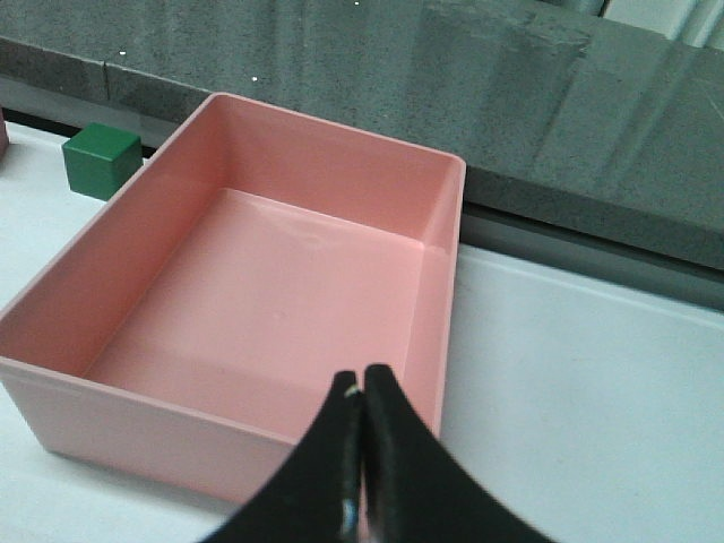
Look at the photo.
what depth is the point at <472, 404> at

0.434 metres.

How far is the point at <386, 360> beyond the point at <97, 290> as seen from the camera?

0.069 metres.

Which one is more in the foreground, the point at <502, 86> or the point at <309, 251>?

The point at <309, 251>.

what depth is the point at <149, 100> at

0.535 metres.

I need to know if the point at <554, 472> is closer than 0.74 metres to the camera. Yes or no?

Yes.

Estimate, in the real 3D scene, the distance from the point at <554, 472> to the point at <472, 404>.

0.073 metres.

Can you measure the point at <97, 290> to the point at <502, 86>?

0.513 metres.

